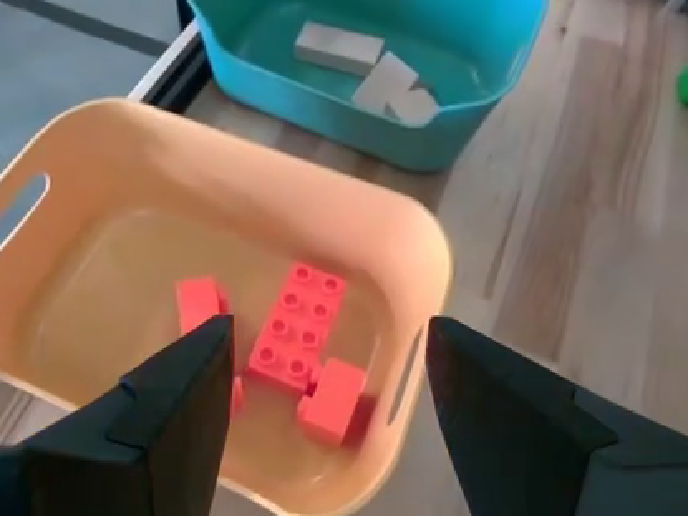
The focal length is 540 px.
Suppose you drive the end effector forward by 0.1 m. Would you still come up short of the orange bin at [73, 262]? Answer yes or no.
Yes
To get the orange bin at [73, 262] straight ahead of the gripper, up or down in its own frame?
Down
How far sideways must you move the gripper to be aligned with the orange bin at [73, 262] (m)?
Left: 0.132 m
